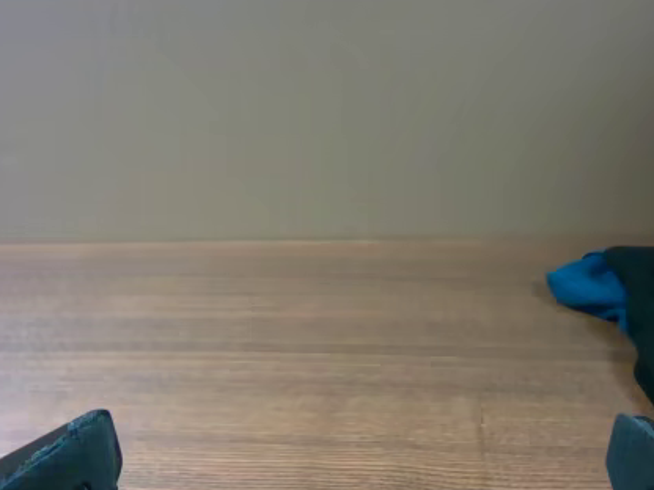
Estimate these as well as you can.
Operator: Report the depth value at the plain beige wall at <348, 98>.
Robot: 21.8in
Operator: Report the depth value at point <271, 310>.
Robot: 19.7in
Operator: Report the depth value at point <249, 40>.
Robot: 21.2in
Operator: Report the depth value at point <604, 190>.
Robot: 22.3in
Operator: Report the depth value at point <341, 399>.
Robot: 14.9in
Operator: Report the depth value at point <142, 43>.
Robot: 21.8in
